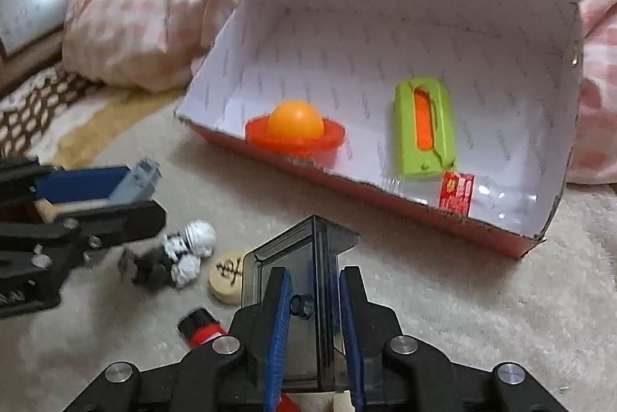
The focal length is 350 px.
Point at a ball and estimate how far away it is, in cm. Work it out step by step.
Location: (295, 118)
Edge pixels: (268, 119), (322, 119)
Span in the image = 322 − 268 = 54 px
Actual span ≈ 3.7 cm
Depth = focal length × actual span / span in the image = 350 × 3.7 / 54 = 24.0 cm
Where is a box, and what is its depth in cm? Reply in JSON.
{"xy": [340, 20], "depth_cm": 30.7}
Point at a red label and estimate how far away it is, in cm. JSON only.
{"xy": [455, 196], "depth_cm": 18.8}
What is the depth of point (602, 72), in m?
0.184
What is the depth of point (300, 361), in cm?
10.6
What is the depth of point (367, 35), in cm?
28.9
